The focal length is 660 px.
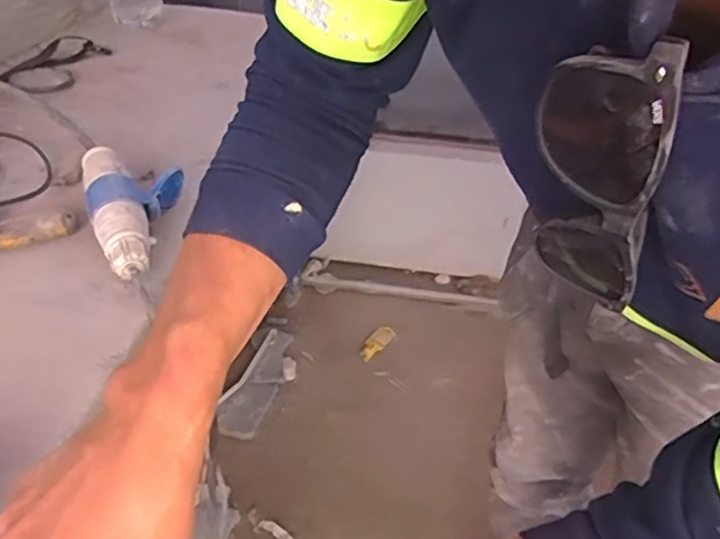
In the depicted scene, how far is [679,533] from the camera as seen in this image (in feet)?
0.927

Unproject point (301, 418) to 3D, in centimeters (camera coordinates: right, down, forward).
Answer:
(-13.0, 33.2, 146.8)

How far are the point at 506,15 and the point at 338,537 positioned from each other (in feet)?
3.730

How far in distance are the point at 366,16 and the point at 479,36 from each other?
78 mm

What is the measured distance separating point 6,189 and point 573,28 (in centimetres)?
67.0

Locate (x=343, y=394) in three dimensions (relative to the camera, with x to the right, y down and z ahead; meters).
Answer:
(-0.039, 0.293, 1.546)

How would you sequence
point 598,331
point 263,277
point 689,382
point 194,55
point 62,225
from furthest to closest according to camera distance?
point 194,55
point 62,225
point 598,331
point 689,382
point 263,277

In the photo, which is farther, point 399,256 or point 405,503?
point 399,256

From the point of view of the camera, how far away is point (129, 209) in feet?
2.059

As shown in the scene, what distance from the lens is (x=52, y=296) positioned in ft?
1.947

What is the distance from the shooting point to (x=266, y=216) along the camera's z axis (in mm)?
373

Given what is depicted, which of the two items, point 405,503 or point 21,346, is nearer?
point 21,346

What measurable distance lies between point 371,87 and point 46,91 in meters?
0.754

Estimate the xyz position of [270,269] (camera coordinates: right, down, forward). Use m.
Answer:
(-0.051, 0.000, 0.376)

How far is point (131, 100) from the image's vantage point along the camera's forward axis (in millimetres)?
969

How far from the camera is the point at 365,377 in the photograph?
159.3 centimetres

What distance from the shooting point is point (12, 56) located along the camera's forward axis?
1.065 m

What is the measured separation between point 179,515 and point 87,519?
42 mm

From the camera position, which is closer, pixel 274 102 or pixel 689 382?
pixel 274 102

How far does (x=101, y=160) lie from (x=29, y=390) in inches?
10.99

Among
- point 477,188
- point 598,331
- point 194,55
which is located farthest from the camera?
point 477,188

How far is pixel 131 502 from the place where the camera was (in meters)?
0.311

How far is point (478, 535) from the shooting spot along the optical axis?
1.192m
